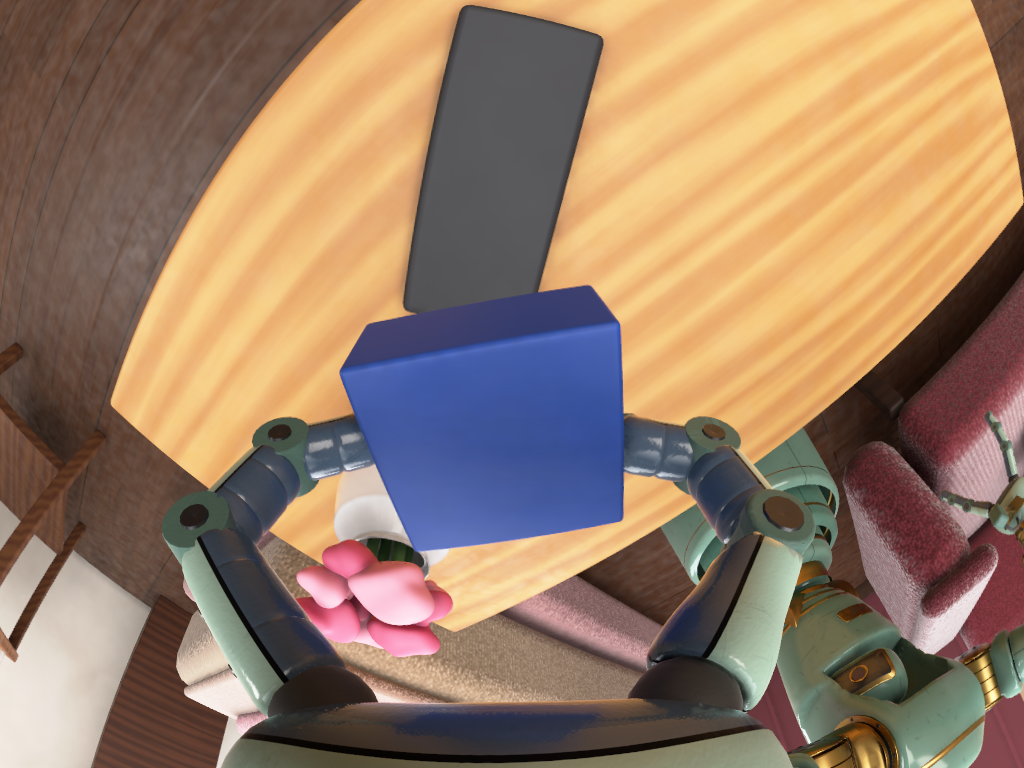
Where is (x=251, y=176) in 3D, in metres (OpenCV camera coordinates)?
(-0.240, -0.191, 0.327)

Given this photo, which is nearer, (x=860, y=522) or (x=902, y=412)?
(x=902, y=412)

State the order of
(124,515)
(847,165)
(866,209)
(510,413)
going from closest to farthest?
(510,413) < (847,165) < (866,209) < (124,515)

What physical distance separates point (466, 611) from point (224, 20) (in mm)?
1240

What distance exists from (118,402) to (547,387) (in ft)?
2.17

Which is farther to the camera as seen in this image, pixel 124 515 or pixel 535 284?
pixel 124 515

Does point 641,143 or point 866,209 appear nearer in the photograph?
point 641,143

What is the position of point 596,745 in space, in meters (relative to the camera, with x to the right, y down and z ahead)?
(0.006, 0.027, 0.025)

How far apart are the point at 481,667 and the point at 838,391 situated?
83.9cm

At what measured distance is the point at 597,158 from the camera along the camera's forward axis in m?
0.34

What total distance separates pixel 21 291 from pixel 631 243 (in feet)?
5.62

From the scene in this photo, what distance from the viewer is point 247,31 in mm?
566

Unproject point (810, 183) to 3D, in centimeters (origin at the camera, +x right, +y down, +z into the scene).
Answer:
(30.7, -20.6, 35.0)

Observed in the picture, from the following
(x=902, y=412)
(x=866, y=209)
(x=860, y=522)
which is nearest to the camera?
(x=866, y=209)

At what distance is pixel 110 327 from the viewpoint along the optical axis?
858 millimetres

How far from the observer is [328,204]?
13.78 inches

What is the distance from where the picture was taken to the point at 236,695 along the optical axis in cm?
70.9

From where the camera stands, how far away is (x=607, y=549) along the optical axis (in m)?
0.61

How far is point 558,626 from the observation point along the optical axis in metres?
1.11

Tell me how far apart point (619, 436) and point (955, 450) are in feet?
3.88

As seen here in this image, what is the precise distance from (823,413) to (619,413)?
4.646 ft

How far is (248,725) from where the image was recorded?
75.1cm

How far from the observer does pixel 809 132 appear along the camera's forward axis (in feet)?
1.06
